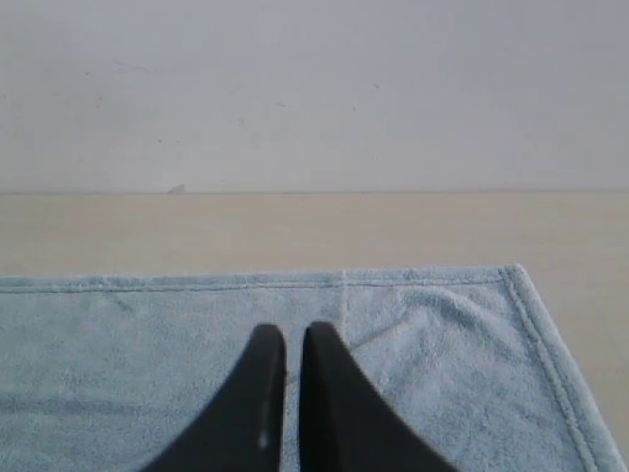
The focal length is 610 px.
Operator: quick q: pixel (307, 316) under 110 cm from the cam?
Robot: yes
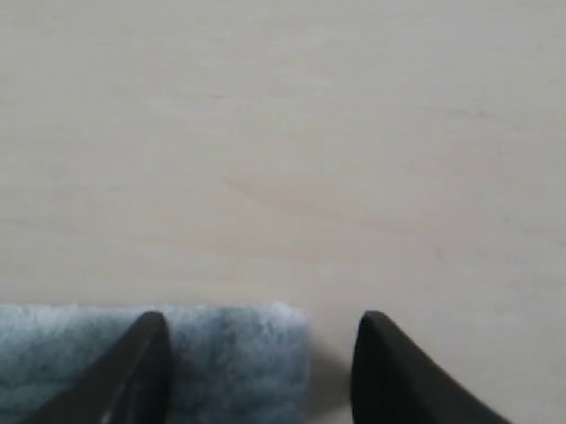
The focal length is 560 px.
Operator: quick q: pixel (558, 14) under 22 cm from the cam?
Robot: yes
